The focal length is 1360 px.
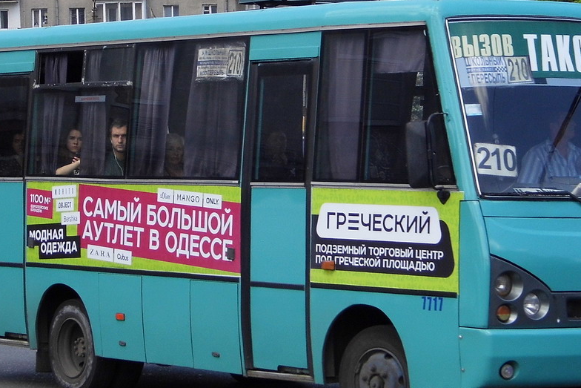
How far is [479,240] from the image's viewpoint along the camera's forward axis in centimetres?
781

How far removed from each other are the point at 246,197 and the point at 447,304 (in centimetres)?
208

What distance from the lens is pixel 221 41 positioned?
998 cm

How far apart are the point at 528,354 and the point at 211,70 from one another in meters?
3.50

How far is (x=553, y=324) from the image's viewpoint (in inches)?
310

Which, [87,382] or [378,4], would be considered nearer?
[378,4]

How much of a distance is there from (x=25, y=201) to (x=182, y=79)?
229 cm

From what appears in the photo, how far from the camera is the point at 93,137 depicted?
11.2 meters

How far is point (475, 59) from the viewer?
8287 mm

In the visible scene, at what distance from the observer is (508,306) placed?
307 inches

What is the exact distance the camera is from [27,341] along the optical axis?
1185 centimetres

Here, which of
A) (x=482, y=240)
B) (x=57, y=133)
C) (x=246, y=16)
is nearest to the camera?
(x=482, y=240)

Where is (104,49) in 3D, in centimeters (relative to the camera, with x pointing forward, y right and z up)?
(1115, -152, 118)

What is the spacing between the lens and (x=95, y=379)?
37.0 ft

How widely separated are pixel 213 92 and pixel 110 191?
1476 millimetres

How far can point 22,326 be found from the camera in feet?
38.9

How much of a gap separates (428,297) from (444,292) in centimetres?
15

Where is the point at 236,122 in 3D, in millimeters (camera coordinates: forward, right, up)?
(9769, -392, 512)

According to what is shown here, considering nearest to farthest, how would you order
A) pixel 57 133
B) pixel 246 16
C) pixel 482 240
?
pixel 482 240 < pixel 246 16 < pixel 57 133

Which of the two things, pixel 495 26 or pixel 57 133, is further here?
pixel 57 133

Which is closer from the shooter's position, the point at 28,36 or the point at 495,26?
the point at 495,26

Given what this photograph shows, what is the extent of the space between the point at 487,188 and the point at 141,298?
359 centimetres

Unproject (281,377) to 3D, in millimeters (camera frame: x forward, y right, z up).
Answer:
(9305, -58, -1256)
